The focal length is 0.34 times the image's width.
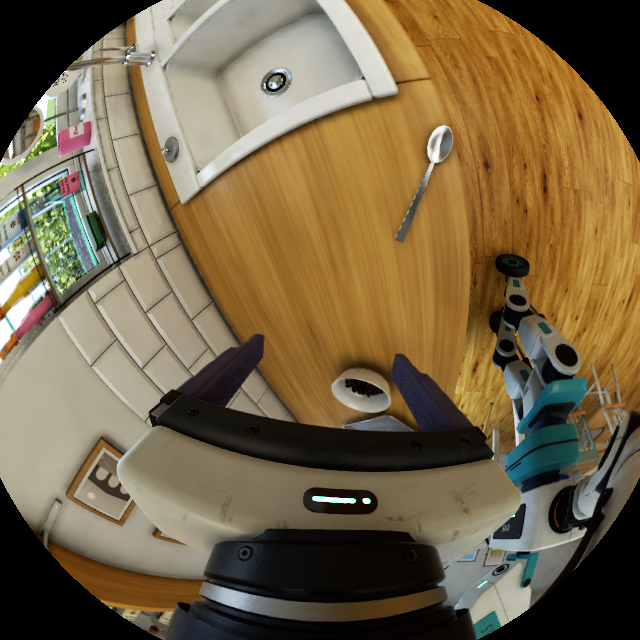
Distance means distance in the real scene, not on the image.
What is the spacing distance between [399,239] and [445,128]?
7.14 inches

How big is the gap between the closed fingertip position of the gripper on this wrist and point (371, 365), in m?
0.318

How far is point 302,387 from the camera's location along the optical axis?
705 mm

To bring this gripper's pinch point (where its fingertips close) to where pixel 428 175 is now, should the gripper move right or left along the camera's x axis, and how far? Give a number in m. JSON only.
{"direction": "right", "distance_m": 0.134}

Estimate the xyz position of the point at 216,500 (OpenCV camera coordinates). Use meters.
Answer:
(-0.024, 0.043, 0.034)

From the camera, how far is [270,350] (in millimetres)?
636

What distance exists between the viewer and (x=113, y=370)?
32.4cm

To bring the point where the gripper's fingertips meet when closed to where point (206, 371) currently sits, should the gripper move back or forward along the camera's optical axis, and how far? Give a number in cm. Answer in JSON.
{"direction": "back", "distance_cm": 9.1}

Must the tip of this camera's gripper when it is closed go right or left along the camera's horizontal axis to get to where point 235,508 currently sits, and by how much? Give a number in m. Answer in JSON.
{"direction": "left", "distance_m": 0.028}

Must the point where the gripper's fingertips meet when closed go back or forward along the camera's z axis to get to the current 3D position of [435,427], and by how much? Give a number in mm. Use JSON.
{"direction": "back", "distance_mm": 101}

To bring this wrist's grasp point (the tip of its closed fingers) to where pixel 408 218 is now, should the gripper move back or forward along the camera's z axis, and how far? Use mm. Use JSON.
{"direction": "forward", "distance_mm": 59}

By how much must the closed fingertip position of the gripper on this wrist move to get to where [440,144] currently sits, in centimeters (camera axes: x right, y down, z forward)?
(14.6, -26.0, -2.6)

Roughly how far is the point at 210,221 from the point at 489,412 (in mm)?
2452

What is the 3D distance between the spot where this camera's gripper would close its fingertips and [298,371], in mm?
464

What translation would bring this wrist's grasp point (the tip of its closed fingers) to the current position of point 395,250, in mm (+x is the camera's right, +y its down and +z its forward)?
(108, -142, 101)

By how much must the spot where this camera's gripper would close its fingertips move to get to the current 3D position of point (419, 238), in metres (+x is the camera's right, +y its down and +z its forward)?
(0.138, -0.155, 0.073)

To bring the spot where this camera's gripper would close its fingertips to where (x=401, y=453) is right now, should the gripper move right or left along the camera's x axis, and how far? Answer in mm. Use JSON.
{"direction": "right", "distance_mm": 19}

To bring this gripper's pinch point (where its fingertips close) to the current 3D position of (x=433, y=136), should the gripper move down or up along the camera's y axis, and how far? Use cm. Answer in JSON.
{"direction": "up", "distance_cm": 26.6}

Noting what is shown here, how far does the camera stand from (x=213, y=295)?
0.586 meters
